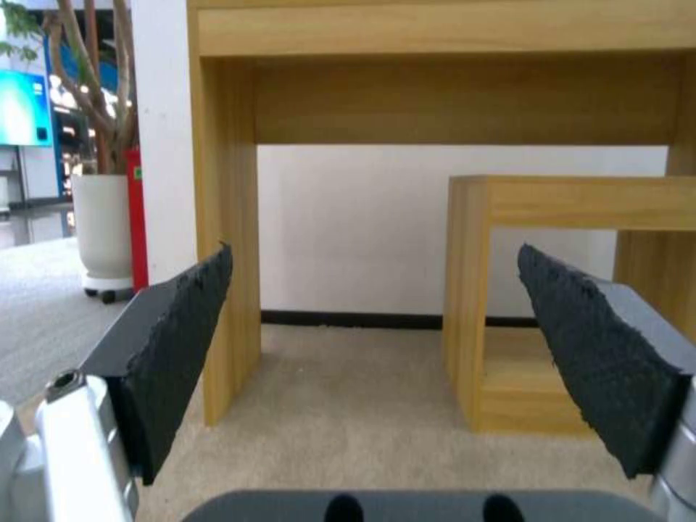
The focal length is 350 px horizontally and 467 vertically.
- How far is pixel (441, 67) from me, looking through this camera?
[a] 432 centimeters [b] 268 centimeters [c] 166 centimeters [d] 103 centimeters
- d
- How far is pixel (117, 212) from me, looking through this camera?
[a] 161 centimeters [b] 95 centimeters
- a
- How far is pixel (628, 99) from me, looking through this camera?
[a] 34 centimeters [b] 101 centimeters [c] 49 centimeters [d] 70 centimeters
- b
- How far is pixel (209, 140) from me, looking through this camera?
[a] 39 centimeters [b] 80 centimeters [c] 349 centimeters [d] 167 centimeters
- b
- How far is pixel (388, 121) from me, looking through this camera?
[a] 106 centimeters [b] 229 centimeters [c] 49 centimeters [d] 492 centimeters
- a
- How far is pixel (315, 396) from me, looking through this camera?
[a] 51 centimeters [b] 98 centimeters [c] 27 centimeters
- b
